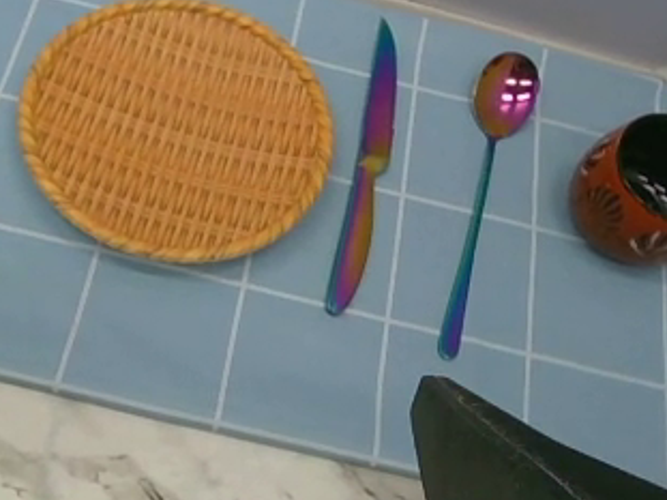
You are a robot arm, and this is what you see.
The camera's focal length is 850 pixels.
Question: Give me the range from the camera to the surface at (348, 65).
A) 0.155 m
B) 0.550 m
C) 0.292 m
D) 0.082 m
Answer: B

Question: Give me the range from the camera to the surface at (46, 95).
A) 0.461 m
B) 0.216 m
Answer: A

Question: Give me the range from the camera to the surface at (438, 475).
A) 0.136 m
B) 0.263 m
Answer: A

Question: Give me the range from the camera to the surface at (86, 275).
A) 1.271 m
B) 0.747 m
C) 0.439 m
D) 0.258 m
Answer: C

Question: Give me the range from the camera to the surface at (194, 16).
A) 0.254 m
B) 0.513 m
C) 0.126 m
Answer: B

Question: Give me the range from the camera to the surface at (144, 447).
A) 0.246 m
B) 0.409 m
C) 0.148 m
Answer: B

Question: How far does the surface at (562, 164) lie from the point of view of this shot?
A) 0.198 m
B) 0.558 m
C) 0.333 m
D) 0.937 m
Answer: B

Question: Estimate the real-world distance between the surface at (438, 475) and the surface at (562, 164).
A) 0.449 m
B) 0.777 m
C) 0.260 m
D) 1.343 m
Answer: A

